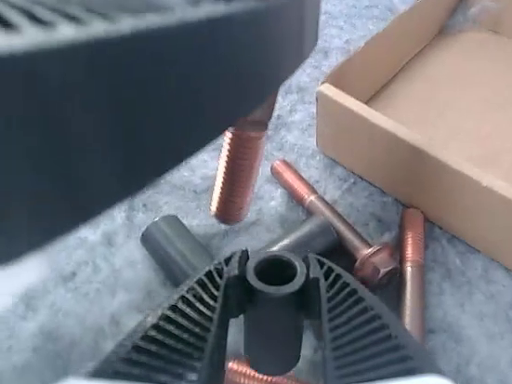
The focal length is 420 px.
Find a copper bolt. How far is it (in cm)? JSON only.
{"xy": [375, 264], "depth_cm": 16.0}
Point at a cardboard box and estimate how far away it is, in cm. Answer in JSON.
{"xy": [466, 121], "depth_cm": 21.3}
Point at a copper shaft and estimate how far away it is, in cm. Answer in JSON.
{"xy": [242, 377], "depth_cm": 14.5}
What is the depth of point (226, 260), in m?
0.122
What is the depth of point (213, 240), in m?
0.180
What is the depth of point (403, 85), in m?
0.229
